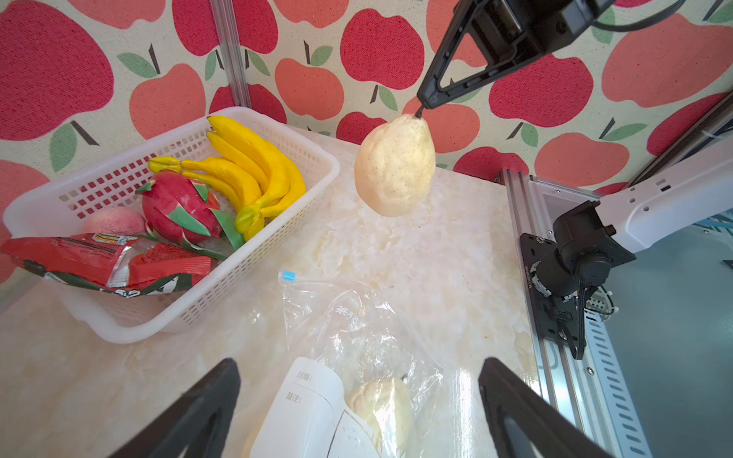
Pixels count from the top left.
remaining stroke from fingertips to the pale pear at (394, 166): 127 mm
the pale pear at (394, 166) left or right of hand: right
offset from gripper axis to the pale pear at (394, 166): 24 mm right, 37 mm up
